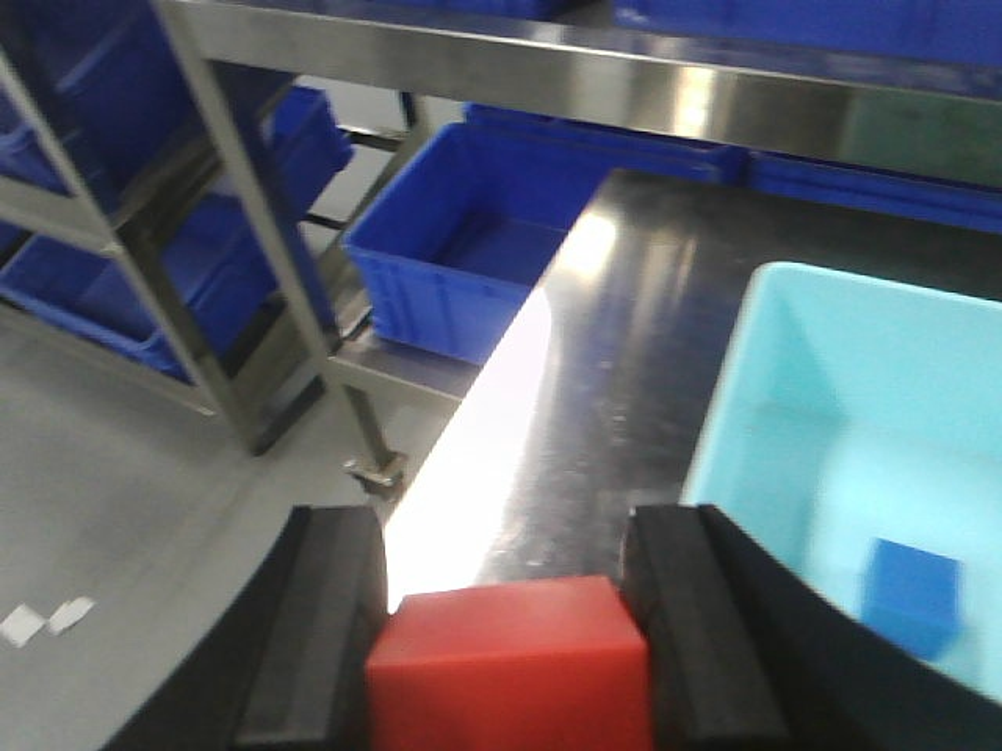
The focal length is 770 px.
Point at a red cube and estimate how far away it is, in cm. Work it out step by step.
Pixel: (523, 665)
Opposite edges: (367, 664), (647, 664)
Apparent size = 647 − 367 = 280 px
Actual size ≈ 3.3 cm
Distance from the camera = focal length × actual size / apparent size = 770 × 3.3 / 280 = 9.1 cm
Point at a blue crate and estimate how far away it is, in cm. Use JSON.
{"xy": [843, 191], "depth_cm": 85.3}
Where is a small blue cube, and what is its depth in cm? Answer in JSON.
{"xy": [913, 585], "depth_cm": 32.7}
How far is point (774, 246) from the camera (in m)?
0.519
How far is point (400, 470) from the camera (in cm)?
128.1
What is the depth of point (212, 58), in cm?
73.7
